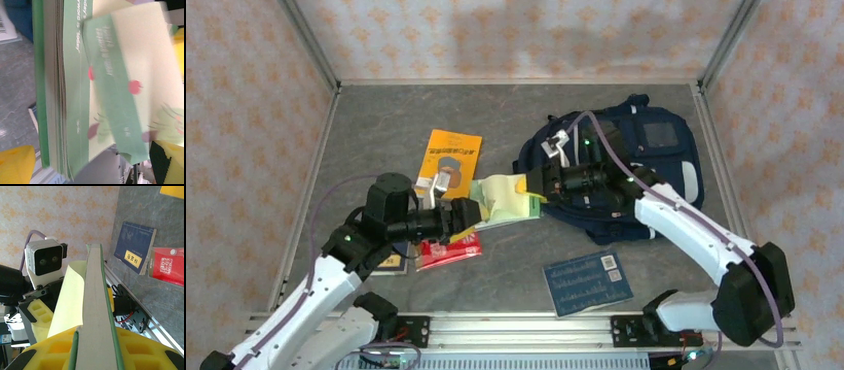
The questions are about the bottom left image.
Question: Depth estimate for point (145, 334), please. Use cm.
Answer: 43.6 centimeters

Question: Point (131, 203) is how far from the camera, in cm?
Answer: 49.3 centimeters

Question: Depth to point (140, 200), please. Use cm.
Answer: 44.5 centimeters

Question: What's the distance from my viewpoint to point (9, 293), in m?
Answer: 0.259 meters

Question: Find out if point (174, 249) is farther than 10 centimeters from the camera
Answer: yes

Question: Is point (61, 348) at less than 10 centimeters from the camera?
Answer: yes

